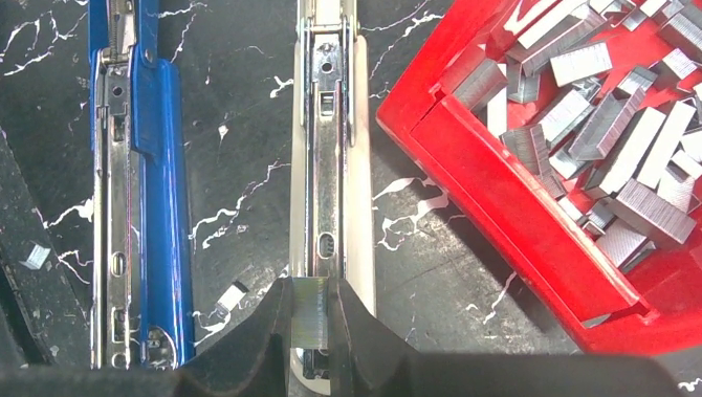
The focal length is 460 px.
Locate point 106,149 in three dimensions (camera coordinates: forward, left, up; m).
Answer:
(0.178, 0.100, 0.020)

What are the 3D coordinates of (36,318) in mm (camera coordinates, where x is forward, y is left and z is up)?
(207, 153, -59)

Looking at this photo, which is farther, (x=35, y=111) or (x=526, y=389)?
(x=35, y=111)

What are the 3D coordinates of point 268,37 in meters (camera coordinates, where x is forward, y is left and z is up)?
(0.209, 0.038, 0.074)

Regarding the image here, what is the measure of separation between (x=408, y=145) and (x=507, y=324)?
3.39 inches

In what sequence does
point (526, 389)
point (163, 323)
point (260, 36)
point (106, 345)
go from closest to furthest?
point (526, 389), point (106, 345), point (163, 323), point (260, 36)

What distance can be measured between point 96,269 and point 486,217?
14.9 centimetres

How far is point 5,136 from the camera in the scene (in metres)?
0.209

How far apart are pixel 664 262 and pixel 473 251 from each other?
67mm

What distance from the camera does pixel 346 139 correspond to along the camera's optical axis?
0.179 meters

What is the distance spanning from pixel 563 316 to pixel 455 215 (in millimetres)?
57

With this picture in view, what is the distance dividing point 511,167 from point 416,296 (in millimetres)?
71

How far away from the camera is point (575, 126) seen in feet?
0.625

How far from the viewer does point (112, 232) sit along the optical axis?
17.3 cm

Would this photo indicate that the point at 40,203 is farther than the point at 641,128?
Yes

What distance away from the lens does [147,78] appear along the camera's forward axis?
188mm

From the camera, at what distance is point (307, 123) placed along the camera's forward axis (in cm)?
18.0

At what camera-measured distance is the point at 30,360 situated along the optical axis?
20.1 cm

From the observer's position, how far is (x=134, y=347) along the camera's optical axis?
0.169 metres

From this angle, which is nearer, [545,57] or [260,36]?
[545,57]

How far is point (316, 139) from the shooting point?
0.579 feet

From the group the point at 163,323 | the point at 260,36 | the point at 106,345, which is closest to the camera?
the point at 106,345

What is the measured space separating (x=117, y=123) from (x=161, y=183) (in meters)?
0.031
